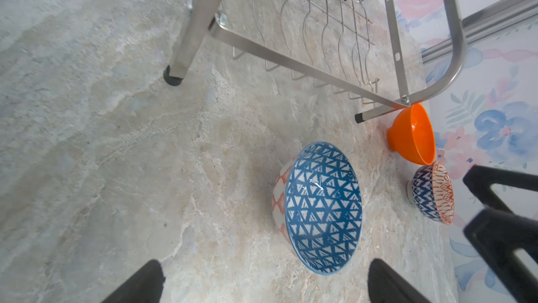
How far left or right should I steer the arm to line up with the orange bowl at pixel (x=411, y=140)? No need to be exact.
Right 10 in.
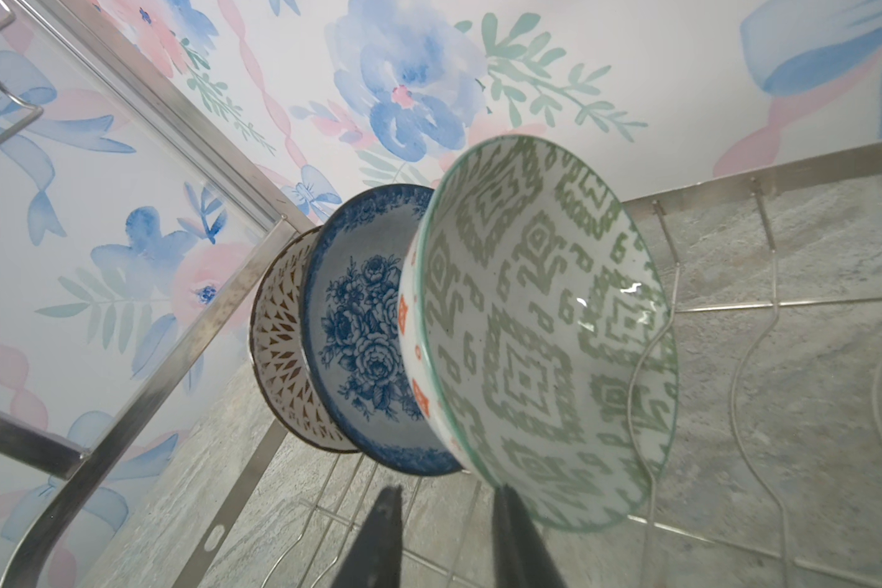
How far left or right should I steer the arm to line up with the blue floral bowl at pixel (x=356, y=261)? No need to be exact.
Left 2 in.
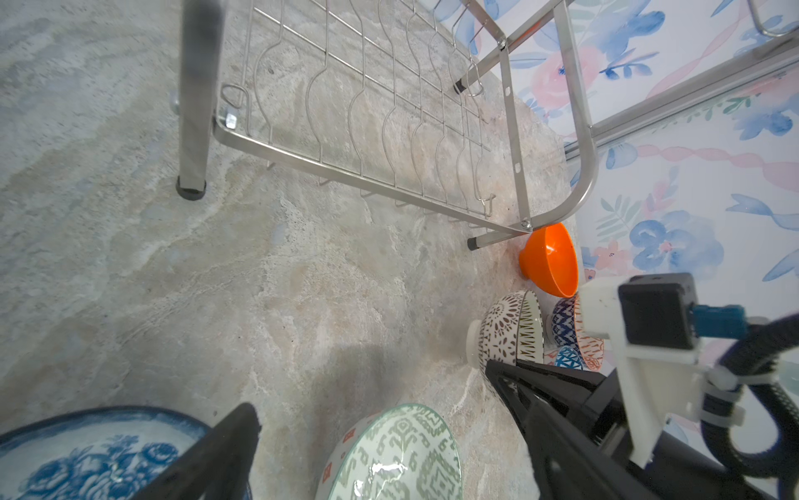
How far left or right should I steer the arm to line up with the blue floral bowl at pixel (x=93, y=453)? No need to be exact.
Left 6 in.
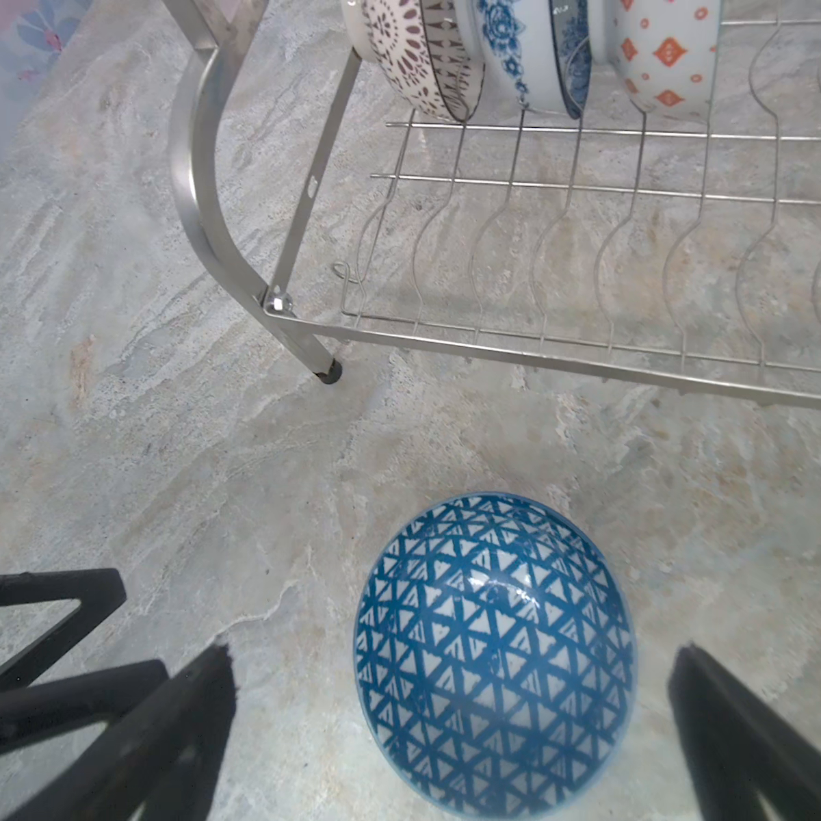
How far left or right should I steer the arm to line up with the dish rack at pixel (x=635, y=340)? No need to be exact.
Right 4 in.
